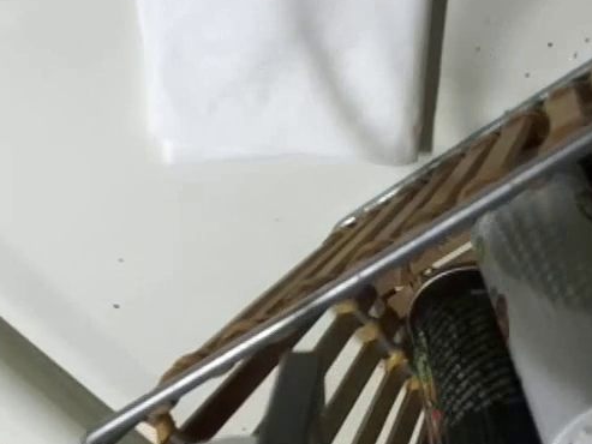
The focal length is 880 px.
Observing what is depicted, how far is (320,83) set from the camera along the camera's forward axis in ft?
0.836

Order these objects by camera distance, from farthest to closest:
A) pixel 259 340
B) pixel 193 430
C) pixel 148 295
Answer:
pixel 148 295 → pixel 193 430 → pixel 259 340

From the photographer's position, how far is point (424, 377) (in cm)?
25.9

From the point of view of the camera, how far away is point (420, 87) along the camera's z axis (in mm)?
255

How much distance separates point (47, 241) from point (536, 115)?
6.12 inches

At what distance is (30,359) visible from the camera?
1.022 feet

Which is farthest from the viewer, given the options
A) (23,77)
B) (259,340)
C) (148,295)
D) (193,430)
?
(148,295)

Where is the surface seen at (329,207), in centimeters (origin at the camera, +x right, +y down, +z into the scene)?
(1.1, -0.5, 27.8)

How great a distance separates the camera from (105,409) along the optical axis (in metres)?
0.327

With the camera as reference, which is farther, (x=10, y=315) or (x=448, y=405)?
(x=10, y=315)

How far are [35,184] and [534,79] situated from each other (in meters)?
0.154

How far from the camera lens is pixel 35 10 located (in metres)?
0.250

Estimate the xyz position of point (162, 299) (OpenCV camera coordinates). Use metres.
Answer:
(-0.044, 0.026, 0.299)

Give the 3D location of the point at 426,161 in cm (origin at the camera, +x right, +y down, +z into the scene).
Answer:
(4.0, -1.9, 27.0)

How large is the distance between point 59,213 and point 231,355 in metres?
0.112

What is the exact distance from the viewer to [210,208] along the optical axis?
28.1cm

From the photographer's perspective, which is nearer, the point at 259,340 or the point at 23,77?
the point at 259,340

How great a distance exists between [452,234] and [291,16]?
0.313ft

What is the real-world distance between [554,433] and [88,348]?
0.567 feet

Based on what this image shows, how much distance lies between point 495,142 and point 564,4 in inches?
2.02

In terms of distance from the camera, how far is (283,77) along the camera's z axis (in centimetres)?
25.5

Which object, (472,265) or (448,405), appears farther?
(472,265)

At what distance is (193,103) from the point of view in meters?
0.261
